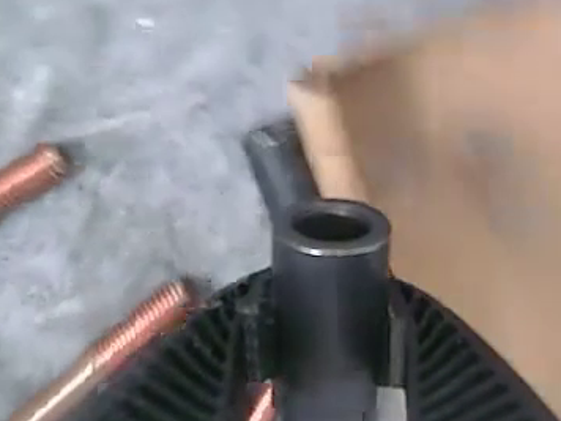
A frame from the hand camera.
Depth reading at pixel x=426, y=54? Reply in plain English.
Maybe 20.3 centimetres.
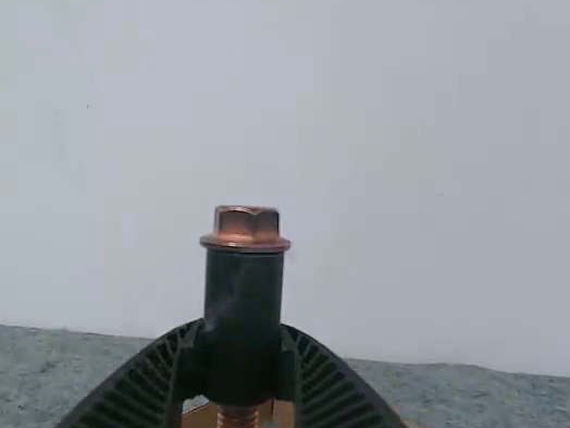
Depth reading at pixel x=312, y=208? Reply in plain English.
Maybe 45.3 centimetres.
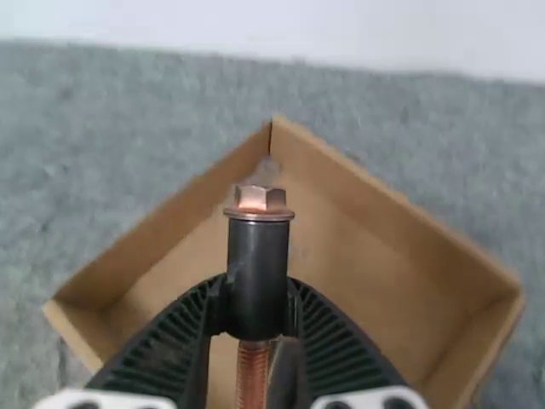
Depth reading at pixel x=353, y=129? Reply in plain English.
Maybe 36.1 centimetres.
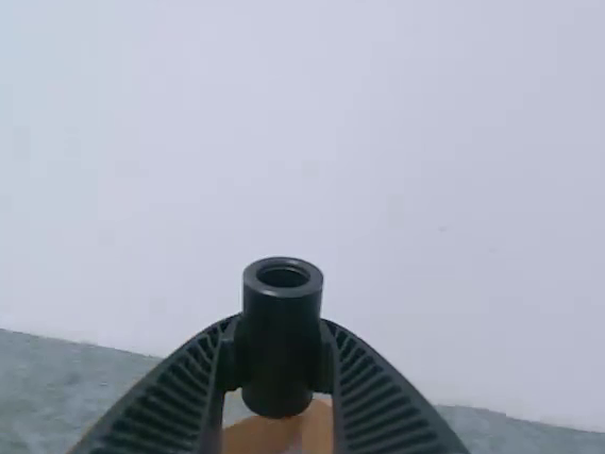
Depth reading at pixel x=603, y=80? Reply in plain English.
Maybe 37.9 centimetres.
